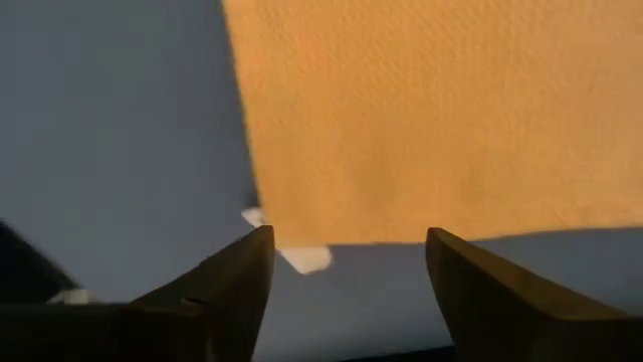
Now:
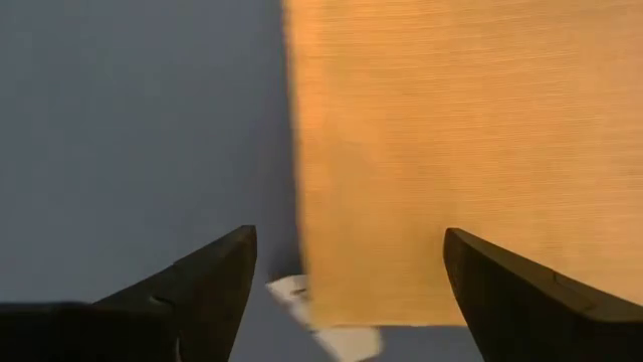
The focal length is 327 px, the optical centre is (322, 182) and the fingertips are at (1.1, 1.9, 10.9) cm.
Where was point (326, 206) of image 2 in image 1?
[273, 150]
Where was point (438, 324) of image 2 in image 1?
[381, 241]
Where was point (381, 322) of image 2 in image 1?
[332, 242]
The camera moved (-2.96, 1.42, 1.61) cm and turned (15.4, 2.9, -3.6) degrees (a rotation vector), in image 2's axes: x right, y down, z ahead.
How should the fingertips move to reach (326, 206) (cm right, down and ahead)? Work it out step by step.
Match in image 1: (273, 150)
Lens distortion: small
Without the rotation = (273, 150) rotated by (-15.4, -2.9, 3.6) degrees = (255, 235)
Parallax in x = 255 - 326 = -71 px
Pixels from centre = 255 - 322 = -67 px
Depth = (focal length * move right - pixels from centre * move ahead) / parallax = (327 * (-2.96) - (-67) * 1.61) / (-71) = (-967.92 - (-107.87)) / (-71) = -860.05 / (-71) = 12.1 cm
Right of the camera = (x - centre x) * depth / focal length = (326 - 322) * 12.1 / 327 = 0.1 cm
Down from the camera = (y - centre y) * depth / focal length = (206 - 182) * 12.1 / 327 = 0.9 cm
From the fingertips = (right, down, depth) - fingertips = (0.1, 0.9, 12.1) - (1.1, 1.9, 10.9) = (-1.0, -1.0, 1.2) cm
Between the fingers? maybe
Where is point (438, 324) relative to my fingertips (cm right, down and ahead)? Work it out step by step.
Match in image 1: (381, 241)
Lens distortion: small
Without the rotation = (381, 241) rotated by (-15.4, -2.9, 3.6) degrees = (362, 341)
Parallax in x = 362 - 438 = -76 px
Pixels from centre = 362 - 322 = 40 px
Depth = (focal length * move right - pixels from centre * move ahead) / parallax = (327 * (-2.96) - 40 * 1.61) / (-76) = (-967.92 - 64.4) / (-76) = -1032.32 / (-76) = 13.6 cm
Right of the camera = (x - centre x) * depth / focal length = (438 - 322) * 13.6 / 327 = 4.8 cm
Down from the camera = (y - centre y) * depth / focal length = (324 - 182) * 13.6 / 327 = 5.9 cm
From the fingertips = (right, down, depth) - fingertips = (4.8, 5.9, 13.6) - (1.1, 1.9, 10.9) = (3.7, 4.0, 2.7) cm
Between the fingers? no
